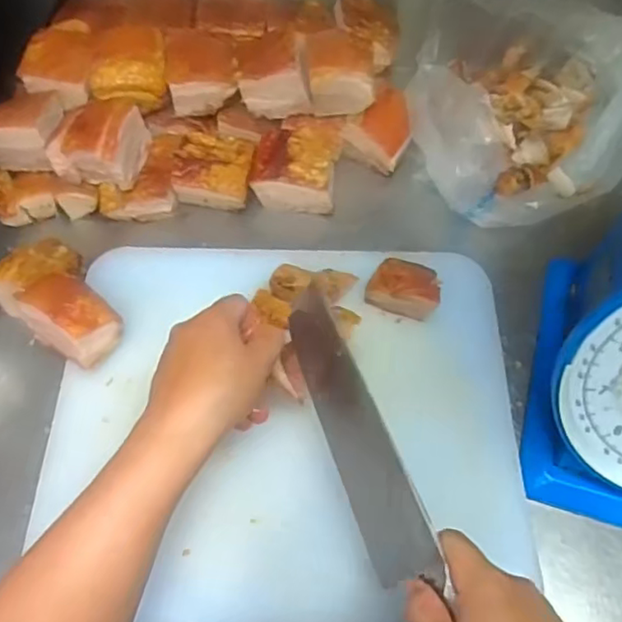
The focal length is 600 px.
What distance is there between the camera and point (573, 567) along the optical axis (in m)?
0.486

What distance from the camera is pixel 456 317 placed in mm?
564

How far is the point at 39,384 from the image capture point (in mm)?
580

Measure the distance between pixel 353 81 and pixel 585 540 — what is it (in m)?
0.488

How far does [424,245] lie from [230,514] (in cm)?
37.1

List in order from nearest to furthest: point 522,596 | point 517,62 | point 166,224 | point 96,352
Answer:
point 522,596
point 96,352
point 166,224
point 517,62

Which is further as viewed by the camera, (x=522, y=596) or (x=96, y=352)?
(x=96, y=352)

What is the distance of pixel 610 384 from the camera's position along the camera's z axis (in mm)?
463

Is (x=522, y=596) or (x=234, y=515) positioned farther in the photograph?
(x=234, y=515)

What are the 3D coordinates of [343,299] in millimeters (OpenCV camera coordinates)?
(31, -11, 571)

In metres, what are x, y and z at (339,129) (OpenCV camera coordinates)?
(0.031, -0.201, 0.670)

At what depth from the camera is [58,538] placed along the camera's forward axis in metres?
0.327

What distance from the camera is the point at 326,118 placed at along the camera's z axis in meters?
0.673

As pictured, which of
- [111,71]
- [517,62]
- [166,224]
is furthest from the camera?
[517,62]

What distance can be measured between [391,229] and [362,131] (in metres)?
0.115

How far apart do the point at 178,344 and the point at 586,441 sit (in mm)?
332

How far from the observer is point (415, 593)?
0.361m

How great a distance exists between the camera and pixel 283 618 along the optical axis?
45.5 centimetres

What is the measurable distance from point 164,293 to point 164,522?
0.855ft

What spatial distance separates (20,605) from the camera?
0.986ft

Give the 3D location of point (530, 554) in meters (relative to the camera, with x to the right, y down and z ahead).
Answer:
(0.171, 0.190, 0.471)

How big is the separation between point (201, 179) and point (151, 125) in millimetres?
93

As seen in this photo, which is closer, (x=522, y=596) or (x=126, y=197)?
(x=522, y=596)
